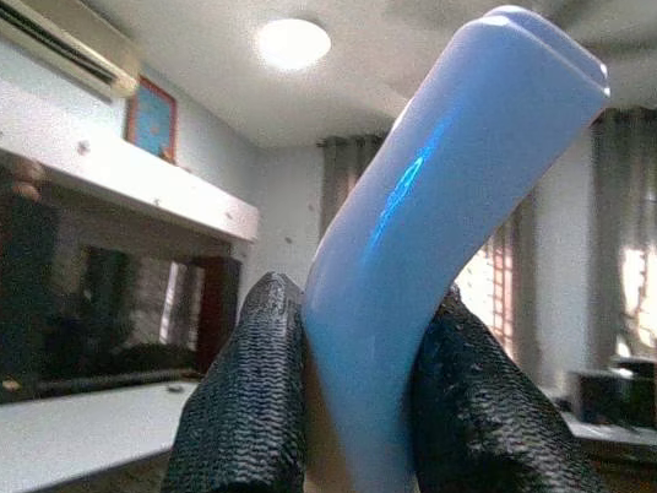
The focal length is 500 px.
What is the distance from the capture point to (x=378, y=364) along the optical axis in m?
0.075

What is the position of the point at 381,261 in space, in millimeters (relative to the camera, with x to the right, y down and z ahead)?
(8, 2, 76)

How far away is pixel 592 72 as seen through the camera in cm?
7.7

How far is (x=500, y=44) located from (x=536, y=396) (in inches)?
1.98

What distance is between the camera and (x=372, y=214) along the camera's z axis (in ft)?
0.258

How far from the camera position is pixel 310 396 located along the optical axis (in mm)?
80

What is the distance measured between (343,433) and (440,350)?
20 millimetres

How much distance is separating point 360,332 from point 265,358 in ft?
0.050

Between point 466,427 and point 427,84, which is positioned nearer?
point 466,427

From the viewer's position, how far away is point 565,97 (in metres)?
0.076

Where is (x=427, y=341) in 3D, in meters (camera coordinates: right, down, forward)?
(0.015, 0.015, 0.077)

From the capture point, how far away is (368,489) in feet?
0.256

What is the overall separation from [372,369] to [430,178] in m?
0.030

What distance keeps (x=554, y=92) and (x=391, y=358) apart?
46 millimetres

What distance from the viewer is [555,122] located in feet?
0.252

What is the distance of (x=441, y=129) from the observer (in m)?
0.077

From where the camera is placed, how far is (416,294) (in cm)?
7.6

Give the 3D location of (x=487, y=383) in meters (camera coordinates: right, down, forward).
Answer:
(0.021, 0.018, 0.065)

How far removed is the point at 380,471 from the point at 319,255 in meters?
0.036
